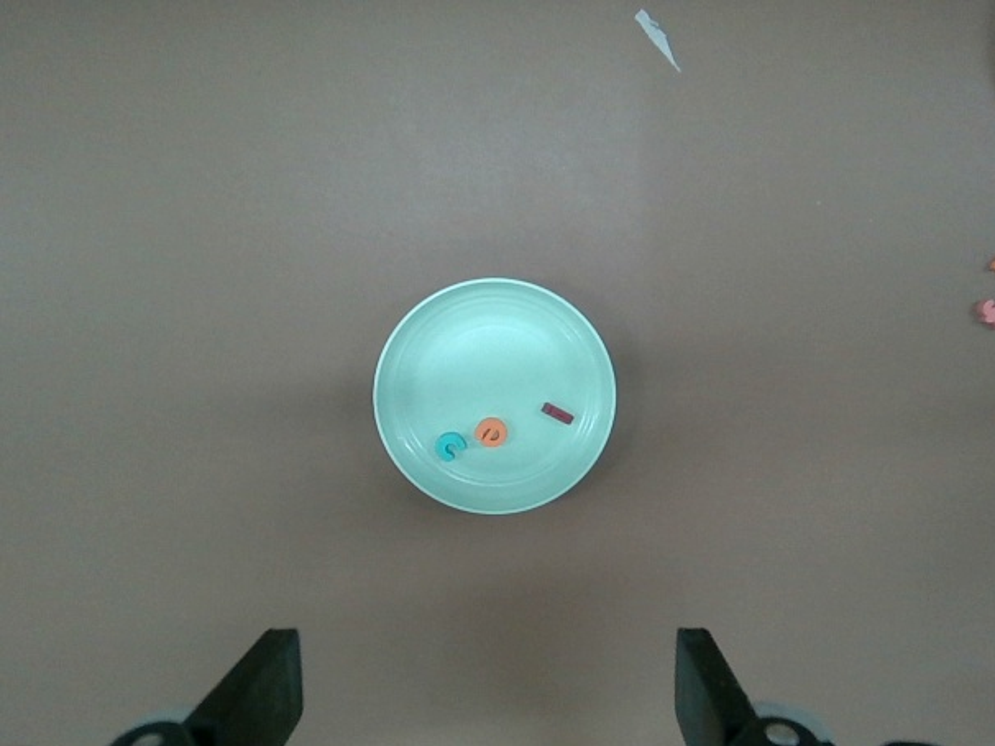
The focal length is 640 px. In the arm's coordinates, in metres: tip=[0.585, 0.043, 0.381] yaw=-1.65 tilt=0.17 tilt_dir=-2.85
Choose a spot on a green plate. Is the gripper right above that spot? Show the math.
Green plate: pixel (501, 349)
Where the gripper would land: (490, 364)
Gap right in the picture ≈ 0.010 m
Gap up in the picture ≈ 0.013 m
Picture right, in the arm's axes = (cos(yaw), sin(yaw)) = (cos(-1.65), sin(-1.65)) = (-0.079, -0.997)
Picture up, in the arm's axes = (-sin(yaw), cos(yaw)) = (0.997, -0.079)
Move = gap right × picture right + gap up × picture up = 0.010 × (-0.079, -0.997) + 0.013 × (0.997, -0.079) = (0.012, -0.011) m
Goal = tip + move = (0.585, 0.043) + (0.012, -0.011) = (0.597, 0.032) m
Length of the move = √(0.012² + (-0.011)²) = 0.016 m
Lined up (within 0.02 m)? 0.016 < 0.02, so yes
